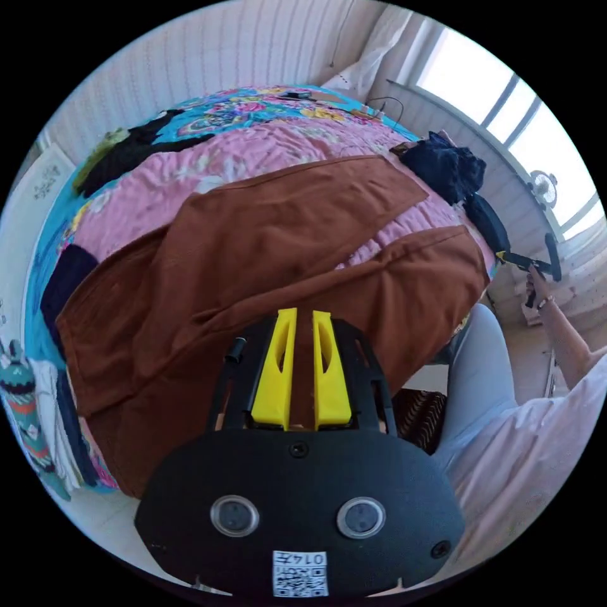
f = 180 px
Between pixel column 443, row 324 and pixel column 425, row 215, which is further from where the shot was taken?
pixel column 425, row 215
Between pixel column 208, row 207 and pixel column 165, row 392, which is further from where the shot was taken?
pixel column 208, row 207
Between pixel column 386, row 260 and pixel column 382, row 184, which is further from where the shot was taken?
pixel column 382, row 184
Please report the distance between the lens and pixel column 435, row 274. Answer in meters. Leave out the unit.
0.311
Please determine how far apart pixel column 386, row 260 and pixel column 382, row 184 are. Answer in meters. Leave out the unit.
0.252
